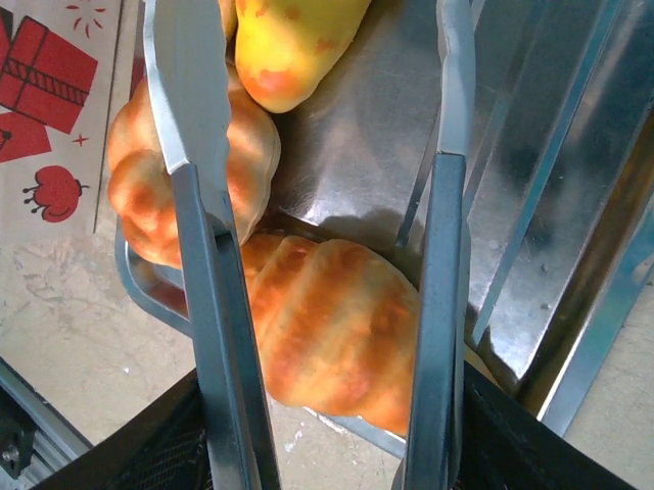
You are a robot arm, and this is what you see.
<question>how far is it the ribbed golden roll located at column 327, row 327 to the lobed orange bun located at column 133, row 174
Measure in cm. Number only.</question>
<answer>13.1</answer>
<question>How much distance separates the camera from the ribbed golden roll located at column 327, row 327 in cm? Number only.</question>
<answer>15.4</answer>
<question>Please tell me whether the spot at column 164, row 32 or the lobed orange bun located at column 133, row 174 is farther from the camera.</question>
<answer>lobed orange bun located at column 133, row 174</answer>
<question>What's the distance to the spot at column 223, row 62 from the camera position in cm? Number only.</question>
<answer>11.6</answer>
<question>Hey, which is nearer the camera, the spot at column 510, row 135 or the spot at column 192, row 125?</question>
<answer>spot at column 192, row 125</answer>
<question>What's the distance to the spot at column 351, row 201 from the camera position in cm? Number only.</question>
<answer>19.0</answer>
<question>Depth estimate for the spot at column 609, row 304, please. Measure in cm. Number only.</question>
<answer>14.8</answer>
<question>How far off is the spot at column 542, row 64 from whoever took this picture in cm? Number only.</question>
<answer>14.8</answer>
